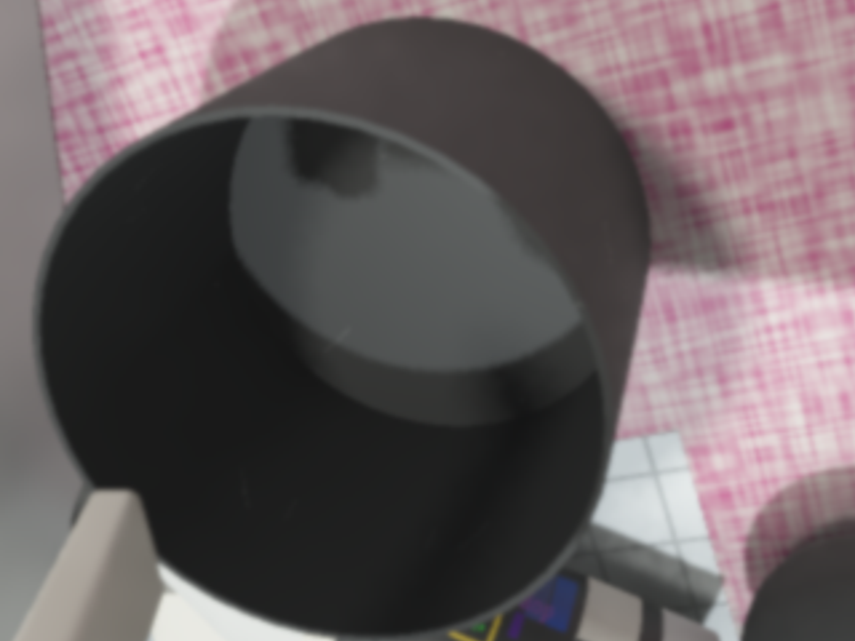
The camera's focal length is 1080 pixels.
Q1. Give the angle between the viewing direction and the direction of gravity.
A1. 30°

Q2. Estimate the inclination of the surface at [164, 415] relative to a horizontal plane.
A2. 90°

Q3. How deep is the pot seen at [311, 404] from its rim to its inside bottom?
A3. 3 inches

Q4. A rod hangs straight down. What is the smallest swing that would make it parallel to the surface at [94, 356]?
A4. 0°

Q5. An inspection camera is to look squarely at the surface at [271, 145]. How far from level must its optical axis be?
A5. 90°

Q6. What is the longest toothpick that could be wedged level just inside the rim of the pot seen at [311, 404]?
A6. 4 inches

